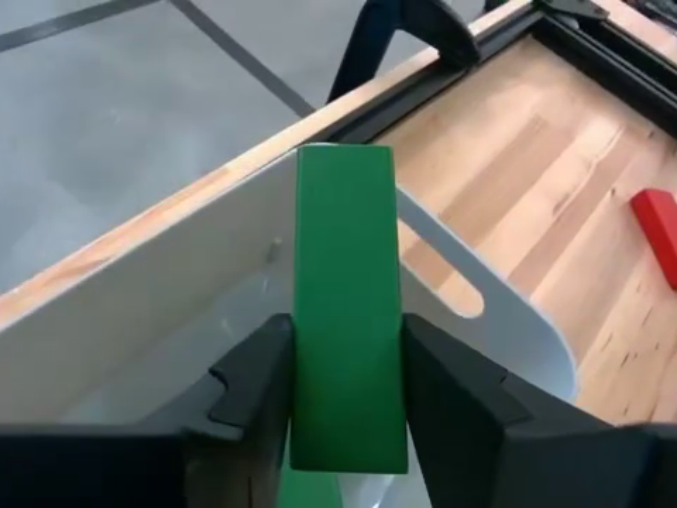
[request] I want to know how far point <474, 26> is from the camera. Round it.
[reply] 16 in
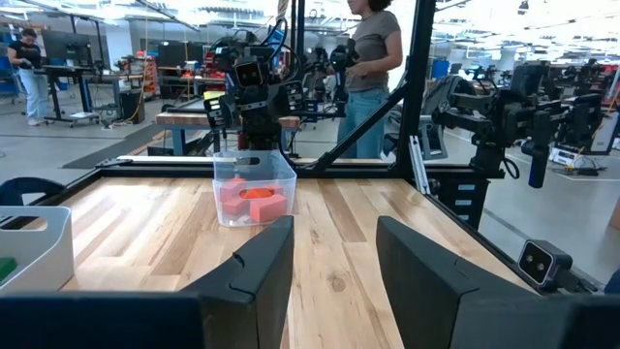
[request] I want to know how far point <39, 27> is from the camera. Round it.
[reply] 164 in
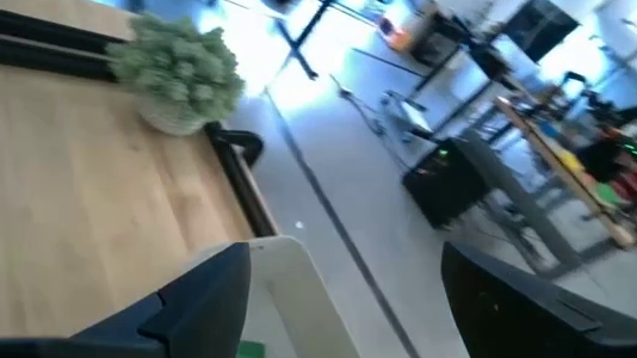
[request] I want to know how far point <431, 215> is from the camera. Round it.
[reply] 113 in
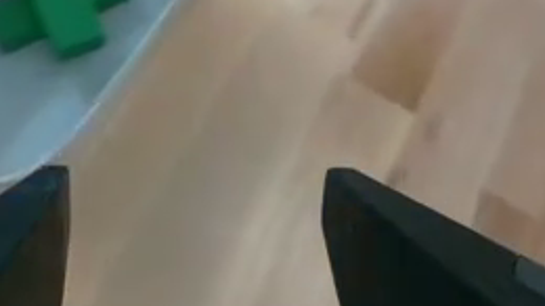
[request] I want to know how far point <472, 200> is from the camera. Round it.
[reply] 14 in
